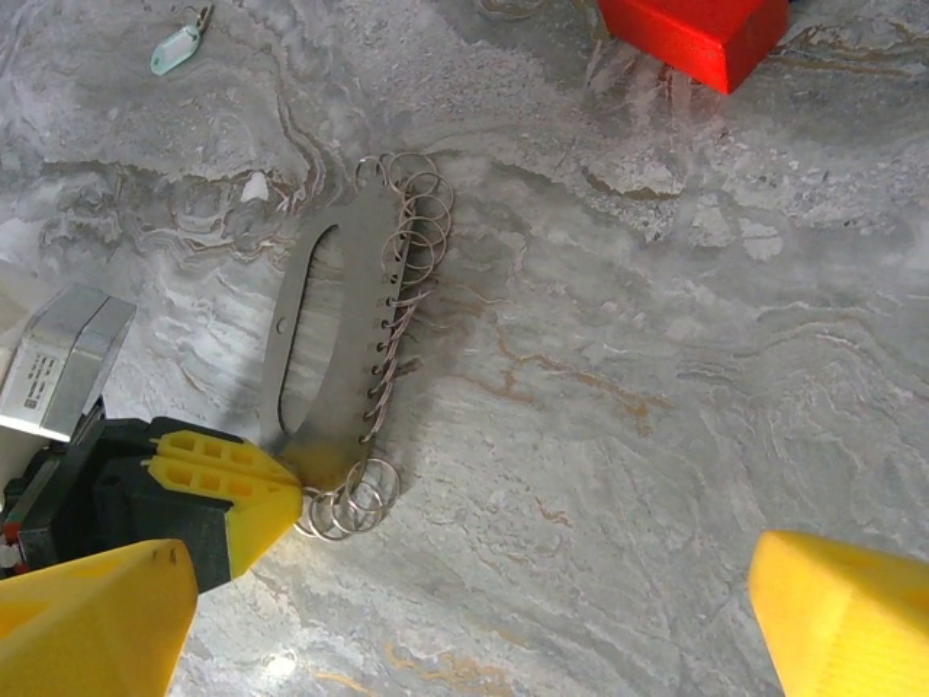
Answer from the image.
If I pad the canvas so the small pale mint-green key @ <182, 44> ends up centred, which side needs the extra padding, left or right? -> left
Subtracting the camera distance of the small pale mint-green key @ <182, 44> from that of the small red block @ <714, 39>, is the result negative or positive? -> negative
Is the small red block @ <714, 39> lost if only the right half of the frame is kept? -> no
So that the arms' paths don't cross, which object should the right-hand arm in the image handle, the small pale mint-green key @ <182, 44> or the small red block @ <714, 39>? -> the small red block
